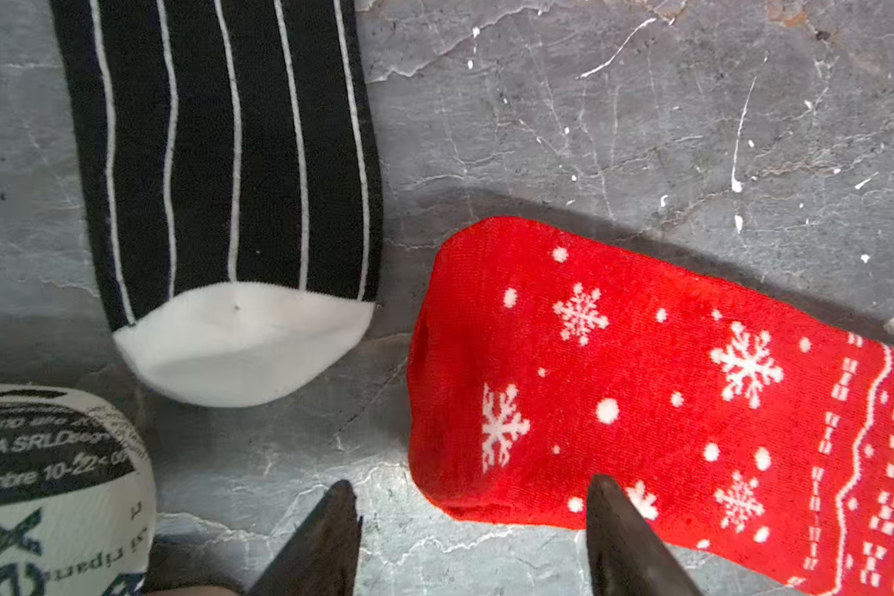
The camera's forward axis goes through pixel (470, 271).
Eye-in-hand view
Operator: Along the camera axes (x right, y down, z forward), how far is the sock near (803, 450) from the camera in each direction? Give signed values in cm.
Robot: (11.6, 6.2, 15.4)
